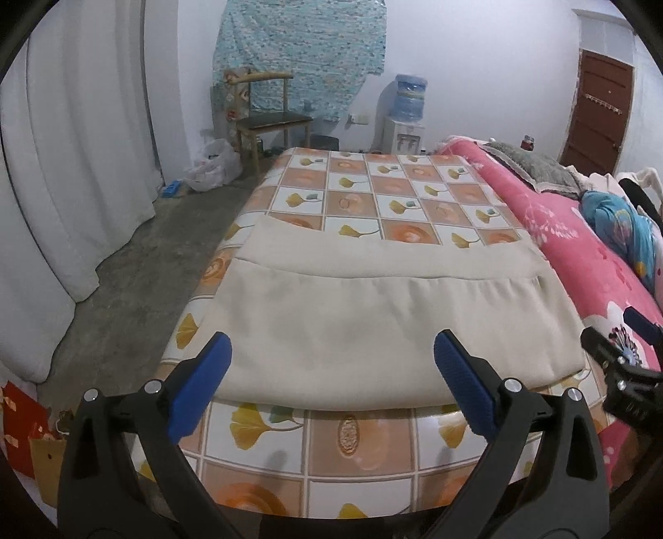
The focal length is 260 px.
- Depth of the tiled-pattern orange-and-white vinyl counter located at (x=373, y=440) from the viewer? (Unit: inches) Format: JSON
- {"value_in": 7.5}
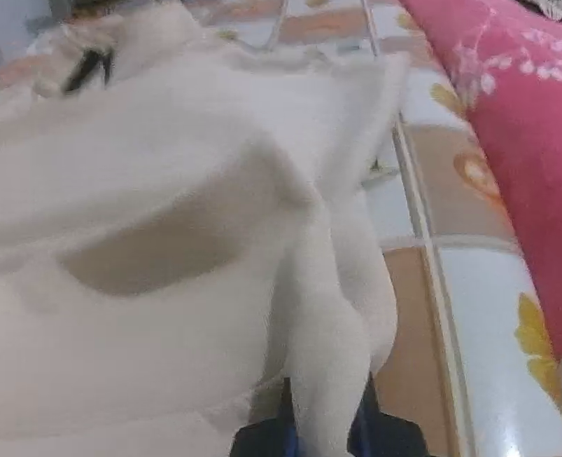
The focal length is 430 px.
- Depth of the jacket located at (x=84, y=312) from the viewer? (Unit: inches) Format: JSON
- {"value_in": 6.0}
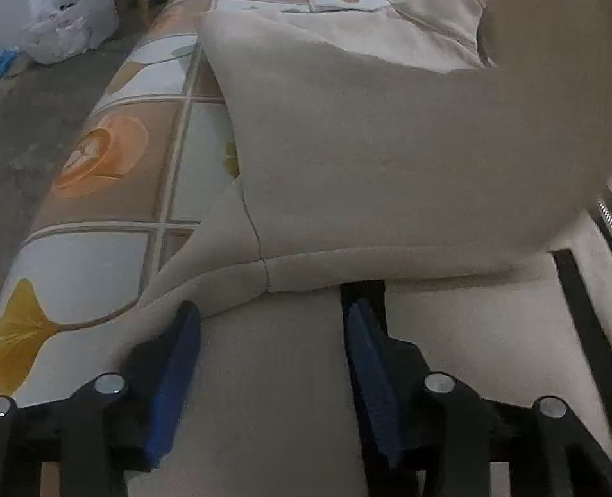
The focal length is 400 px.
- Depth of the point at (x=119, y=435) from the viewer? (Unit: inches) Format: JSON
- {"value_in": 2.6}
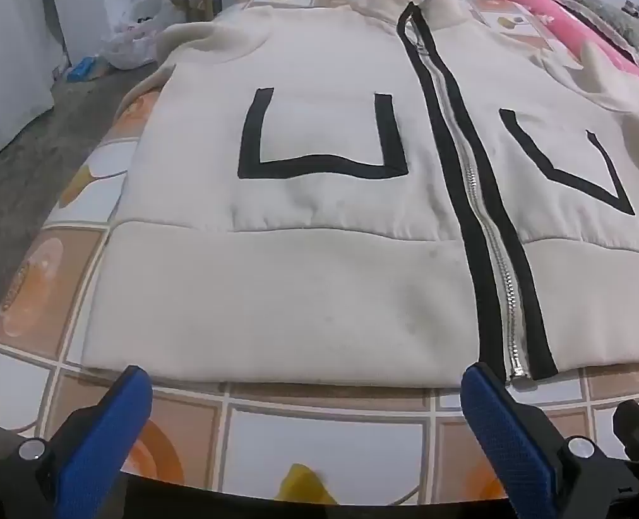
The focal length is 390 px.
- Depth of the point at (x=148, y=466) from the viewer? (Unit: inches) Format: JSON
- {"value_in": 6.0}
